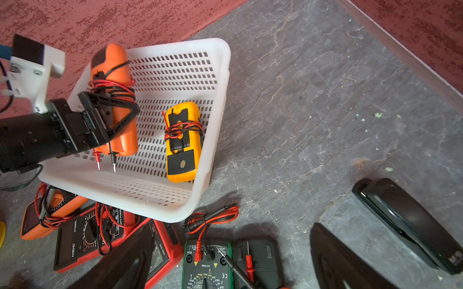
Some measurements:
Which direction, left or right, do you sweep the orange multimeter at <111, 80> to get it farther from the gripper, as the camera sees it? Left.
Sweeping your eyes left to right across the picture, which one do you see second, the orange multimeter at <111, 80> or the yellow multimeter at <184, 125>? The yellow multimeter.
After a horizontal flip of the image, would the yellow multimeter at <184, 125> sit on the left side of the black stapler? No.
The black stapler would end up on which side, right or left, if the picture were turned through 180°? Left.
